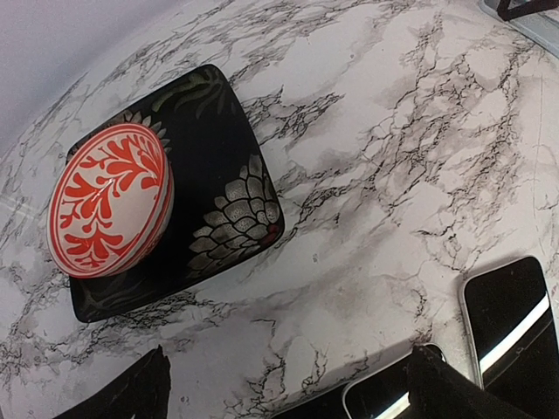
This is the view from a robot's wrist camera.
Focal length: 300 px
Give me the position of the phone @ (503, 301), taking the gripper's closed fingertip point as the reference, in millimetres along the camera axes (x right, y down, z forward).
(145, 5, 61)
